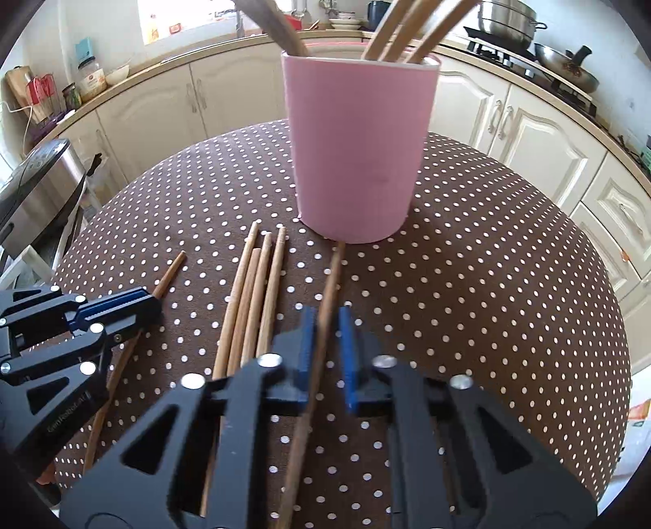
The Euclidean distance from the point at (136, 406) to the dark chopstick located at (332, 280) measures 14 centimetres.
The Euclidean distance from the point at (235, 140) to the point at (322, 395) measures 26 centimetres.
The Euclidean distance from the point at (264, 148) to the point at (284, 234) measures 13 centimetres.
